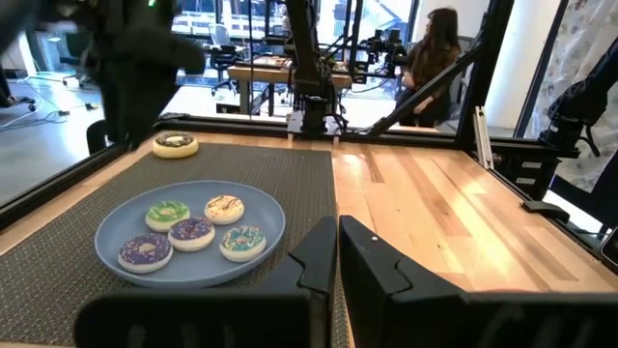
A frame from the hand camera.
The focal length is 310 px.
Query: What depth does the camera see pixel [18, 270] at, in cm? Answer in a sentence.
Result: Pixel [18, 270] appears at a camera distance of 32.5 cm.
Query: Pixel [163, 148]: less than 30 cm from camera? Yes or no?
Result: no
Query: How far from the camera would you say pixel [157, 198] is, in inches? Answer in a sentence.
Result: The distance between the lens and pixel [157, 198] is 16.1 in.
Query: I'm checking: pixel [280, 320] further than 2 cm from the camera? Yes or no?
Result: yes
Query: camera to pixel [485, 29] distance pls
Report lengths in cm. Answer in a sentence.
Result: From the lens, pixel [485, 29] is about 70.9 cm away.
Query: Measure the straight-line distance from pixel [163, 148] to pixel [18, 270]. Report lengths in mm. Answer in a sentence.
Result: The distance from pixel [163, 148] to pixel [18, 270] is 329 mm.
